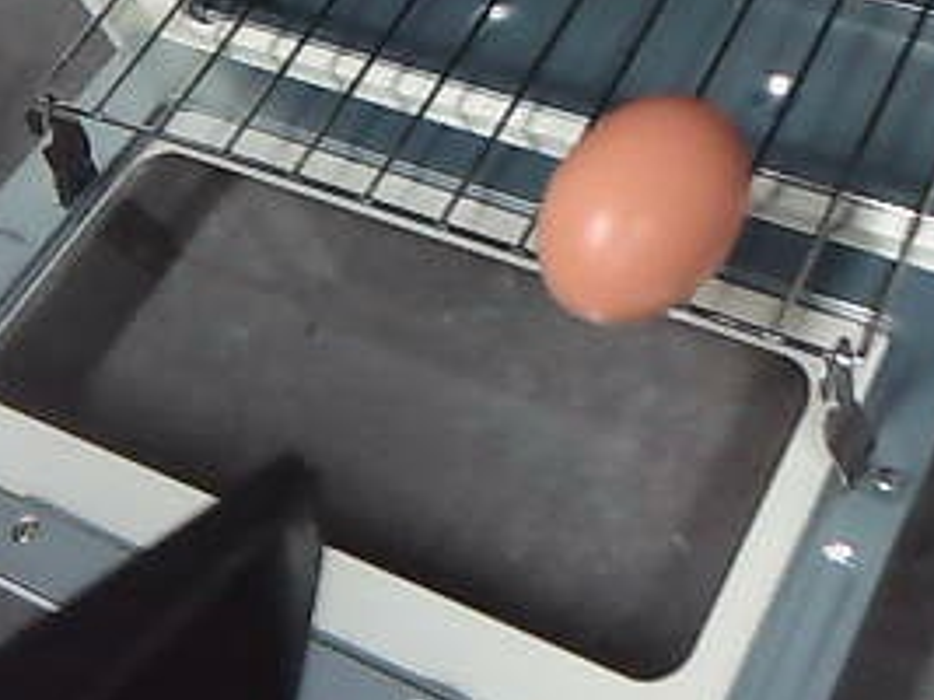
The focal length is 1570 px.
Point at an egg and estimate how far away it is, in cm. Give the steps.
Position in the image: (645, 211)
Edge pixels: (554, 299), (730, 123)
Span in pixels = √((730 - 554)² + (299 - 123)²) = 249 px
Real span ≈ 5.9 cm
Depth = focal length × real span / span in pixels = 1570 × 5.9 / 249 = 37.2 cm
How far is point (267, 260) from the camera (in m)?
0.496
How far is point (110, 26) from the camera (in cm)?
51.0
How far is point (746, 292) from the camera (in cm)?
41.3
